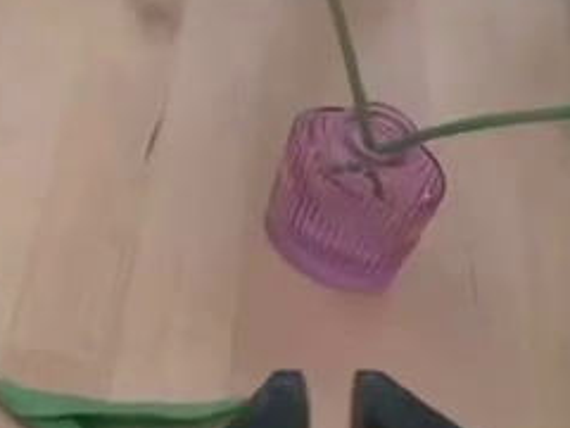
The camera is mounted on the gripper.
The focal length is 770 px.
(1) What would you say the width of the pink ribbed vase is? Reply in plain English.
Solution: That'd be about 0.065 meters.
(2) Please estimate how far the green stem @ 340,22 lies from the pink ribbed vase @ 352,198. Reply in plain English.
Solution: Estimated: 0.175 meters.
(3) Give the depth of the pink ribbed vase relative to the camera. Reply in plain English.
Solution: Roughly 0.310 meters from the viewpoint.
